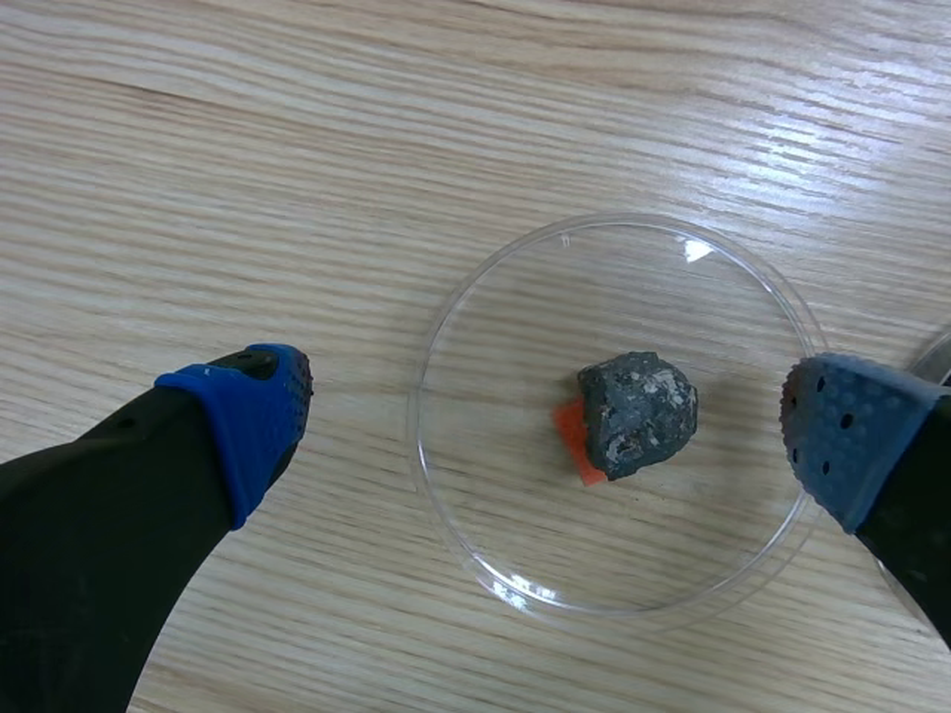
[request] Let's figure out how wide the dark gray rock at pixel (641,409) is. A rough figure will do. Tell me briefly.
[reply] Best guess: 24 mm.
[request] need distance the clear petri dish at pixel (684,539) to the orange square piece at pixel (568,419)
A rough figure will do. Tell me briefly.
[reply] 40 mm or so.
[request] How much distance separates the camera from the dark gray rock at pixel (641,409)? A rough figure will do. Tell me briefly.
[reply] Roughly 119 mm.
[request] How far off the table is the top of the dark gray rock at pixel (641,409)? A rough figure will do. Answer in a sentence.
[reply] It reaches 19 mm.
